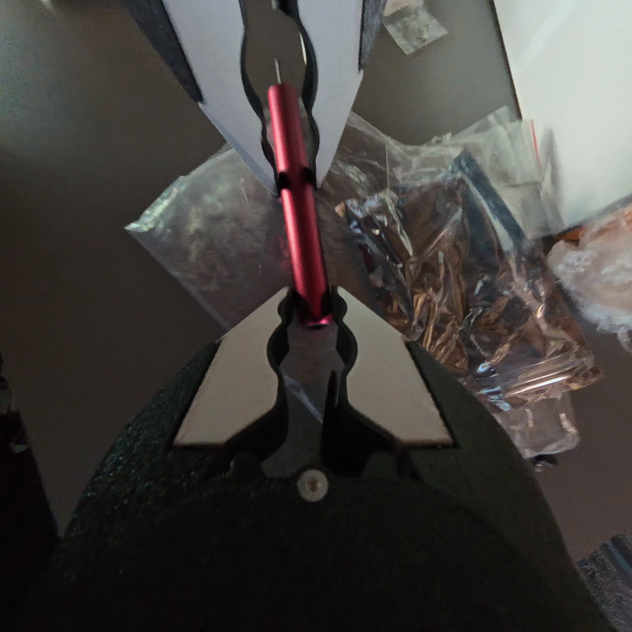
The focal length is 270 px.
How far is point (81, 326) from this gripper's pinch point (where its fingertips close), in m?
0.141

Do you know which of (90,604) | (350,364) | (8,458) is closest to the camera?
(90,604)

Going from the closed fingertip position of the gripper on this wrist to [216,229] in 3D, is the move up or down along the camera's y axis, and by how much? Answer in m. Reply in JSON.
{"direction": "up", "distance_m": 0.040}

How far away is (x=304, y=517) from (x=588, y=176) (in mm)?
228

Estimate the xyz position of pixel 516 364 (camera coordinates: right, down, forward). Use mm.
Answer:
(113, 27, 149)

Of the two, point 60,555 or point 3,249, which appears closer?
point 60,555

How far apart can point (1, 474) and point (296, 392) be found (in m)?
0.189

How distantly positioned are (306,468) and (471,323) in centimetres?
12.4

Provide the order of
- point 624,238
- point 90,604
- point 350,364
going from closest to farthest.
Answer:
point 90,604 < point 350,364 < point 624,238

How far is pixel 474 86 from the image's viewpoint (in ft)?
0.661

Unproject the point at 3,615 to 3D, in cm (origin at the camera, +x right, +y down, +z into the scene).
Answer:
(-18.2, 17.5, 15.5)

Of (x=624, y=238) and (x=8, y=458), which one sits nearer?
(x=624, y=238)

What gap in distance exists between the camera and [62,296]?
161 mm

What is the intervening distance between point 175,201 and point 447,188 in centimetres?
17.1

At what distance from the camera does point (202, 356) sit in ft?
0.288

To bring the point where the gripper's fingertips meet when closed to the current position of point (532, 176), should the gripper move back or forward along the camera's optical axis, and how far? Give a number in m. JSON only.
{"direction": "forward", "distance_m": 0.022}

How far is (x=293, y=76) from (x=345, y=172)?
3.50 inches

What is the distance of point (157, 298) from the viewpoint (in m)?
0.163

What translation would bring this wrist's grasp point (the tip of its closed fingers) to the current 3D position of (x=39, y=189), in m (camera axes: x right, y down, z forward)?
(-0.179, -0.067, 0.020)

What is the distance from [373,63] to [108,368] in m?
0.281

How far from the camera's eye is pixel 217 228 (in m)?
0.171

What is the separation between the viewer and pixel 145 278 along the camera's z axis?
165mm

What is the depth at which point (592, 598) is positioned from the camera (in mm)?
41

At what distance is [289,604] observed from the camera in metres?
0.038

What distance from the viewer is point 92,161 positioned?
17.8 centimetres

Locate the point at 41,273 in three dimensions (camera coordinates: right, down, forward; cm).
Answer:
(-16.9, -2.6, 16.3)

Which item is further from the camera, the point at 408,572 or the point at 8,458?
the point at 8,458
